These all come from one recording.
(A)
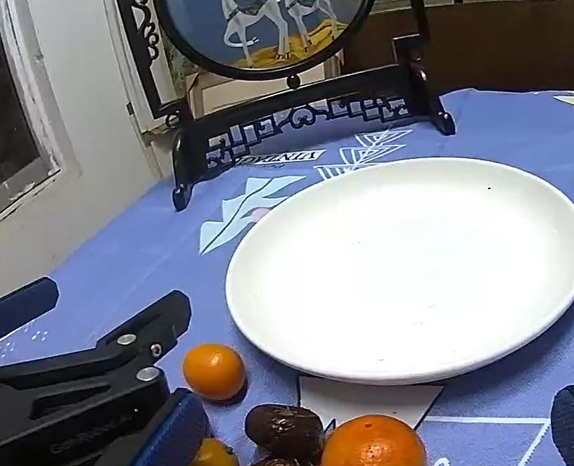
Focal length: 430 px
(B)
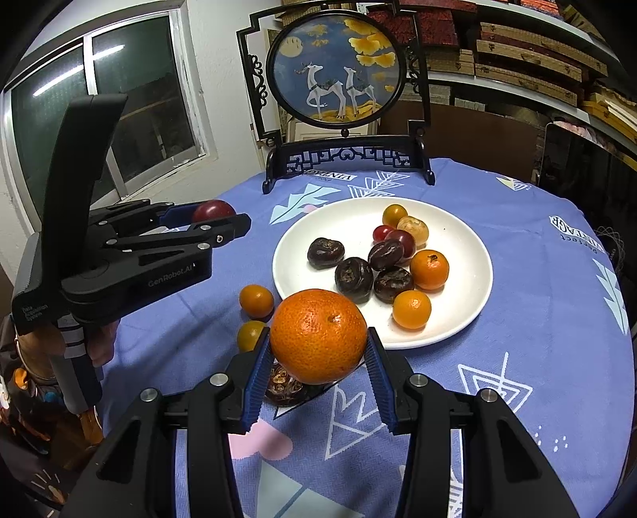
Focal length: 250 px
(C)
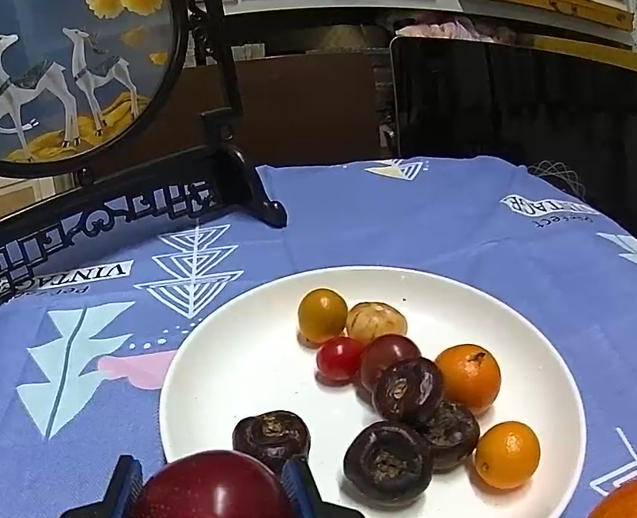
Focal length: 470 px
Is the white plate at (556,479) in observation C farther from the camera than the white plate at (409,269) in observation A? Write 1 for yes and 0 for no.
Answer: 0
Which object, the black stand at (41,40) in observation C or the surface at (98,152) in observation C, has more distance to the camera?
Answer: the surface at (98,152) in observation C
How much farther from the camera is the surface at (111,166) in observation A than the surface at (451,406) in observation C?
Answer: 1201 millimeters
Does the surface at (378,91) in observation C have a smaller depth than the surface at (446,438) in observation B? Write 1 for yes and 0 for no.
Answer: 0
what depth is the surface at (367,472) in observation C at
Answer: about 210 millimeters
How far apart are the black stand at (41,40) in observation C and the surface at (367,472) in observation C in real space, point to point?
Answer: about 457 millimeters
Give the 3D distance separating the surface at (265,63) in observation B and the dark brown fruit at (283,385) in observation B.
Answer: about 610 millimeters
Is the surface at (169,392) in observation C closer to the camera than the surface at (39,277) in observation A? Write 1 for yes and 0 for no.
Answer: 1
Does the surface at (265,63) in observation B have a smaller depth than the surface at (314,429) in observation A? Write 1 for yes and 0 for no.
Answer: 0
